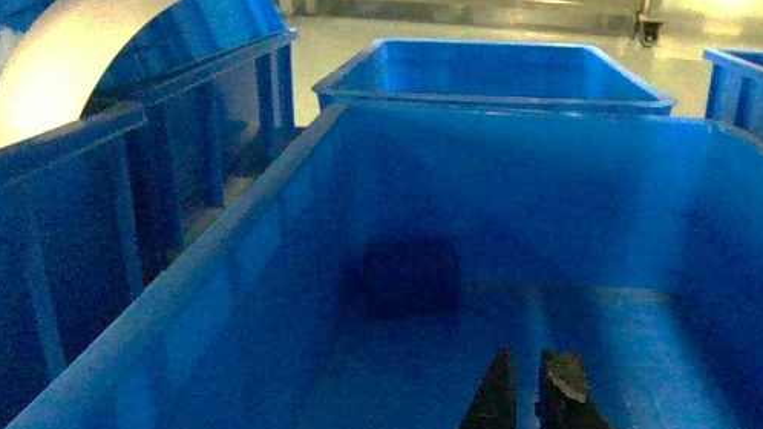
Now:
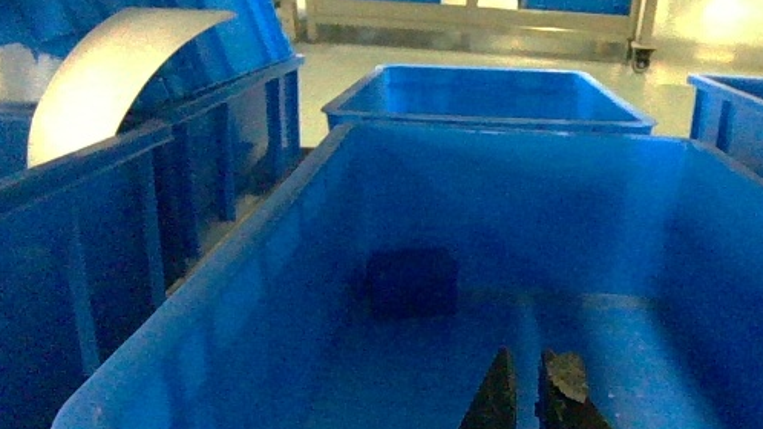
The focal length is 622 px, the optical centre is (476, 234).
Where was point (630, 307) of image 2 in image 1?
[646, 302]
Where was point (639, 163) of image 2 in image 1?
[658, 146]
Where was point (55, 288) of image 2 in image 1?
[10, 292]
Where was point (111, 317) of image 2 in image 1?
[80, 319]
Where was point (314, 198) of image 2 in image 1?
[299, 190]
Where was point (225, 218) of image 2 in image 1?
[212, 204]
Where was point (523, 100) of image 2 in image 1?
[529, 76]
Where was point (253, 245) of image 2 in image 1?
[220, 253]
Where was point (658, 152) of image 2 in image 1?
[678, 134]
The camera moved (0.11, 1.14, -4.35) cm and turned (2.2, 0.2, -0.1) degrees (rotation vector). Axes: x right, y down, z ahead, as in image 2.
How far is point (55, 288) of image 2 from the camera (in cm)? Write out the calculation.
In image 1: (10, 292)
Lens distortion: small
With the camera's turn undone = (10, 292) rotated by (-2.2, -0.2, 0.1) degrees = (4, 316)
Parallax in x = 4 - 55 = -51 px
Pixels from centre = 4 - 476 = -472 px
Depth = (focal length × move right - pixels from centre × move ahead) / parallax = (622 × 0.11 - (-472) × (-4.35)) / (-51) = (68.42 - 2053.2) / (-51) = -1984.78 / (-51) = 38.9 cm
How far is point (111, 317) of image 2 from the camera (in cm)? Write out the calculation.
In image 1: (80, 319)
Lens distortion: small
With the camera's turn undone = (80, 319) rotated by (-2.2, -0.2, 0.1) degrees = (74, 343)
Parallax in x = 74 - 111 = -37 px
Pixels from centre = 74 - 476 = -402 px
Depth = (focal length × move right - pixels from centre × move ahead) / parallax = (622 × 0.11 - (-402) × (-4.35)) / (-37) = (68.42 - 1748.7) / (-37) = -1680.28 / (-37) = 45.4 cm
